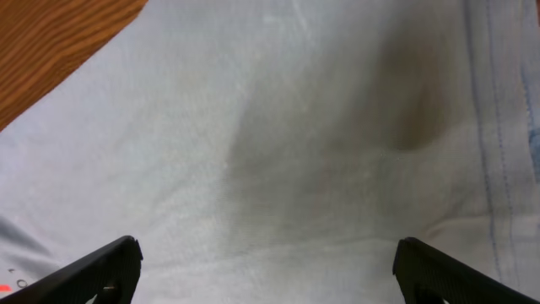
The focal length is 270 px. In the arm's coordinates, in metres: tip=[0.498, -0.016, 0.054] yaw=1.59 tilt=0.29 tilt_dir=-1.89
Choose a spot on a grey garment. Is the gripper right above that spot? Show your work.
Grey garment: at (276, 134)
Spot straight below the gripper: (296, 181)
Offset right in the image ≈ -0.012 m
Offset up in the image ≈ 0.025 m
Image right, in the arm's axes = (cos(yaw), sin(yaw)) = (cos(1.59), sin(1.59)) = (-0.019, 1.000)
Image up, in the arm's axes = (-sin(yaw), cos(yaw)) = (-1.000, -0.019)
Move = offset right × image right + offset up × image up = -0.012 × (-0.019, 1.000) + 0.025 × (-1.000, -0.019) = (-0.025, -0.012) m
Goal = tip + move = (0.498, -0.016) + (-0.025, -0.012) = (0.473, -0.028) m
Distance to move = √((-0.025)² + (-0.012)²) = 0.028 m
Lined up (within 0.02 m)? 0.028 ≥ 0.02, so no
